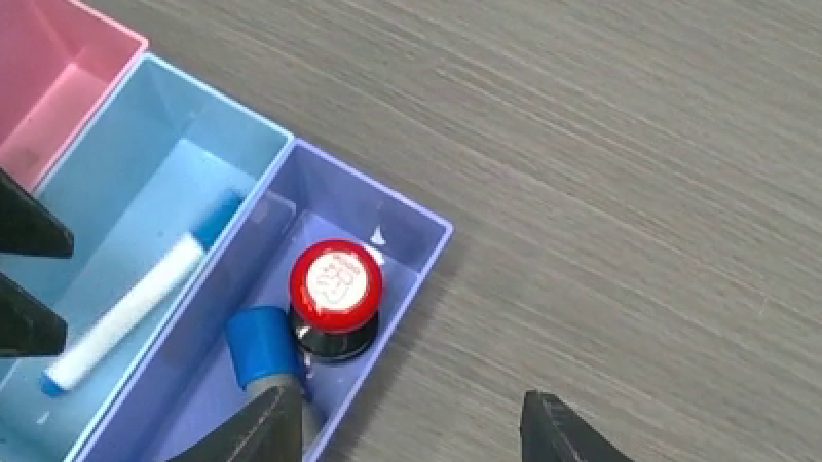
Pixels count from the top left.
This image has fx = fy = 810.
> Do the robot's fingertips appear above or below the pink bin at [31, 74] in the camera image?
below
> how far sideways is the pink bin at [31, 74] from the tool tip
left by 185 mm
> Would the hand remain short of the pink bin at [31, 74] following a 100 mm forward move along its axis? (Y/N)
Y
